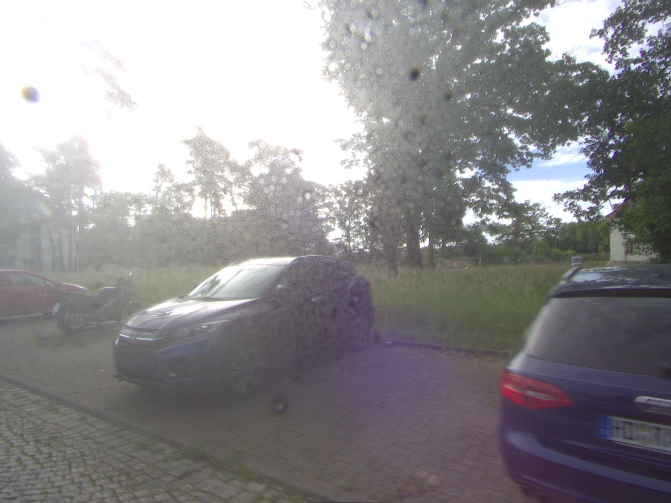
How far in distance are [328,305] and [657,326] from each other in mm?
4098

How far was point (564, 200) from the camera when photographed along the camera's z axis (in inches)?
759

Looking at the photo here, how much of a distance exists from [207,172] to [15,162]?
2778 cm

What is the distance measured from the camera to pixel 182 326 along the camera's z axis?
4.40m

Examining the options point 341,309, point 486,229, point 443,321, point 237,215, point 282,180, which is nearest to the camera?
point 341,309

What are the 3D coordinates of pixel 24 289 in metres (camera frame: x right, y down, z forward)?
(-8.76, 1.05, 11.70)

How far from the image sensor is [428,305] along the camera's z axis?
335 inches

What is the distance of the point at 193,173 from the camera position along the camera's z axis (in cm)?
5581

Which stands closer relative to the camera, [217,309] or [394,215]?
[217,309]

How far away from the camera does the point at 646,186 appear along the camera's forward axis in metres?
37.5

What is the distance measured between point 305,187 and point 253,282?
52.6 meters

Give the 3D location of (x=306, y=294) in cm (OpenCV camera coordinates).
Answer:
(-40, 56, 568)

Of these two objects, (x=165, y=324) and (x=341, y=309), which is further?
(x=341, y=309)

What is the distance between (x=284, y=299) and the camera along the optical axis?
5.26 meters

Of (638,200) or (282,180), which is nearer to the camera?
(638,200)

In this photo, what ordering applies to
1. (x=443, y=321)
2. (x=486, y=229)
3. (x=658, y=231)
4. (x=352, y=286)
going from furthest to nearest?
(x=658, y=231), (x=486, y=229), (x=443, y=321), (x=352, y=286)

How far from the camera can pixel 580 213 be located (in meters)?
17.4

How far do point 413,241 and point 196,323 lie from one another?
94.5 ft

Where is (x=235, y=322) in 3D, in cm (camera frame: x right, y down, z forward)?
(-111, 75, 456)

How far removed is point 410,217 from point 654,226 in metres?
24.6

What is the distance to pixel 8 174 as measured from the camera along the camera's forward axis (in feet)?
179

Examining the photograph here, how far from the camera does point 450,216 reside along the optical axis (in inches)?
1111

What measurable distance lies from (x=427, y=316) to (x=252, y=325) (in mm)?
4255
